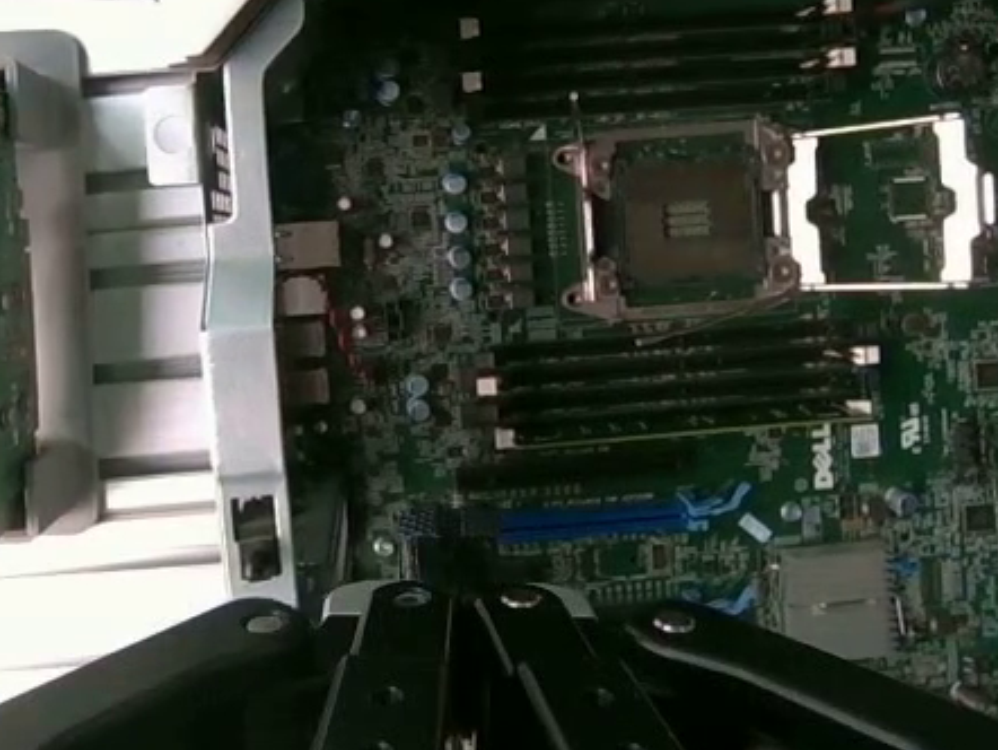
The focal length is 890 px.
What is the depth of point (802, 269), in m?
0.345
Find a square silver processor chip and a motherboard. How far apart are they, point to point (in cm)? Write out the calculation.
Square silver processor chip: at (834, 592), depth ≈ 35.5 cm
Motherboard: at (658, 299), depth ≈ 35.3 cm
Difference in the image plane ≈ 13.9 cm
Depth difference = 35.5 − 35.3 = 0.2 cm
Distance = √(difference in the image plane² + depth difference²) = √(13.9² + 0.2²) = 13.9 cm
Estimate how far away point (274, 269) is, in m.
0.217
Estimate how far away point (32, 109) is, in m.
0.336
